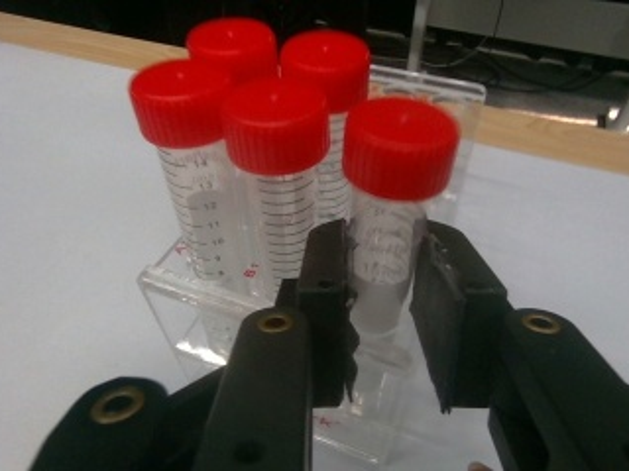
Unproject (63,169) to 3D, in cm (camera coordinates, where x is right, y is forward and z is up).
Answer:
(-15.8, 27.7, 4.2)

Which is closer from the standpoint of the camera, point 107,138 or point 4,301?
point 4,301

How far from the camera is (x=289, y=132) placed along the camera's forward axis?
78mm

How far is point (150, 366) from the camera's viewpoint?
0.596ft

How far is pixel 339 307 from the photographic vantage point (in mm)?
74

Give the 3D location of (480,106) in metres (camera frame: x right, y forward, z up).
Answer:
(0.076, 0.192, 0.059)

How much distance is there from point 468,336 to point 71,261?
0.212 meters

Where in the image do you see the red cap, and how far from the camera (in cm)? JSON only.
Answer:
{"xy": [401, 148], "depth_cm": 6.0}

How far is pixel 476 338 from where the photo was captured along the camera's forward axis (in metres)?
0.072

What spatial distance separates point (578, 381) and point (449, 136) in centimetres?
3.8

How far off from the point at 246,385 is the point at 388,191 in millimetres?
35

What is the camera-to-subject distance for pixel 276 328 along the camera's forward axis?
0.233 feet

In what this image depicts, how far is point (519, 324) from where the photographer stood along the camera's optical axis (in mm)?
67

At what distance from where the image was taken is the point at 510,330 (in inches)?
2.60

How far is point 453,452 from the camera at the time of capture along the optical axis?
0.504 feet

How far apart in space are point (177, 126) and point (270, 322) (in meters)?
0.044

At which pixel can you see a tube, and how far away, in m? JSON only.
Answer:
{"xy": [394, 210], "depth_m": 0.071}

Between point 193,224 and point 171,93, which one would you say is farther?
point 193,224

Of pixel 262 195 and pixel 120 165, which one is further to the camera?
pixel 120 165

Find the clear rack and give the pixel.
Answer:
(199, 309)
